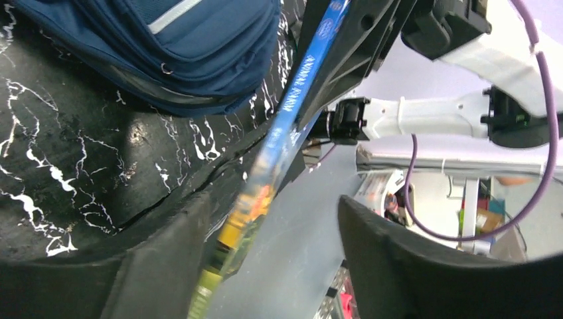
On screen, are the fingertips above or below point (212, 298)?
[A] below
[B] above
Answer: [B] above
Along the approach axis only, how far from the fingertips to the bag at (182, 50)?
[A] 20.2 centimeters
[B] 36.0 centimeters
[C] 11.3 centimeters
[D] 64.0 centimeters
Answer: [A] 20.2 centimeters
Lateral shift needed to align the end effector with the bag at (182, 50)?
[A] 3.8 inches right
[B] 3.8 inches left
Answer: [B] 3.8 inches left
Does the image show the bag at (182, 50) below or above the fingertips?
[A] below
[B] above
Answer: [B] above
